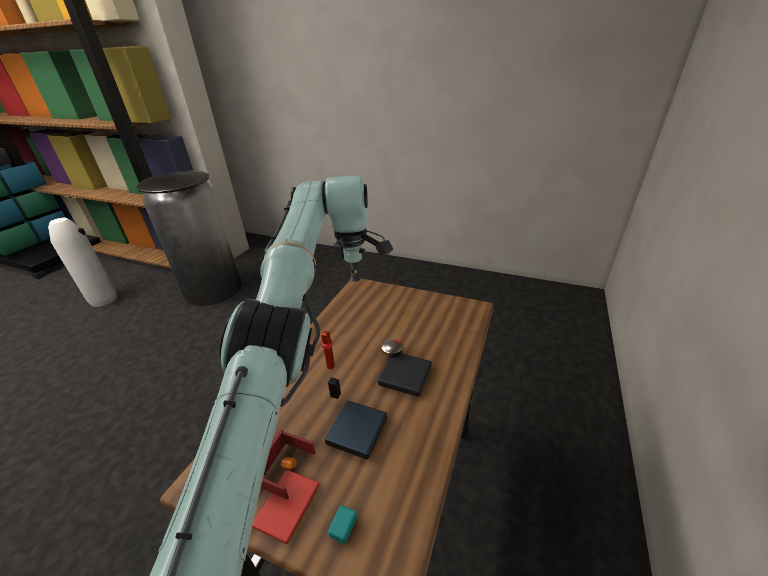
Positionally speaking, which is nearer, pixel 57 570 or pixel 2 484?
pixel 57 570

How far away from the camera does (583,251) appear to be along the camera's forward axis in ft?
8.790

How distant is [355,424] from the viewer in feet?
3.052

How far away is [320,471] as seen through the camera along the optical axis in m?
0.858

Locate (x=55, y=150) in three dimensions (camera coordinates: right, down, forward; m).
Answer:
(-2.833, -1.186, 3.143)

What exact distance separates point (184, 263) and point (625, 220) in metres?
3.057

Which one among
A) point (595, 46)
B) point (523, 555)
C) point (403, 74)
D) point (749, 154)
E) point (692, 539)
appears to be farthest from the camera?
point (403, 74)

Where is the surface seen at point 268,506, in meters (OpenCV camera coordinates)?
(-0.249, 0.471, 0.785)

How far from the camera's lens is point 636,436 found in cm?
166.4

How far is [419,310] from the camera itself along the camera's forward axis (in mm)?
1359

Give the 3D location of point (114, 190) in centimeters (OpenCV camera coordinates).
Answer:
(-237.4, -85.9, 320.9)

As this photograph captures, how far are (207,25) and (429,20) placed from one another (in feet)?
5.871

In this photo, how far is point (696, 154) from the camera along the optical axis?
1603 millimetres

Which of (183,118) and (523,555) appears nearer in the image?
(523,555)

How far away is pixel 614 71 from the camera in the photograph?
6.833 feet

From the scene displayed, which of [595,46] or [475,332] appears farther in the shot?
[595,46]

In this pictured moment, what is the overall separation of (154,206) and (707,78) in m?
3.045

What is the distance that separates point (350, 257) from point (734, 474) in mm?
1180

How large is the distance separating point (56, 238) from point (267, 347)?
298.9 centimetres

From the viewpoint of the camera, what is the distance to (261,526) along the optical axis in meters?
0.752

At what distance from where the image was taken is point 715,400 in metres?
1.127

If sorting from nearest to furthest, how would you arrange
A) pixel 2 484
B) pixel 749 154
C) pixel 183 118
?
pixel 749 154, pixel 2 484, pixel 183 118

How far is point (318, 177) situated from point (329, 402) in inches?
100.74
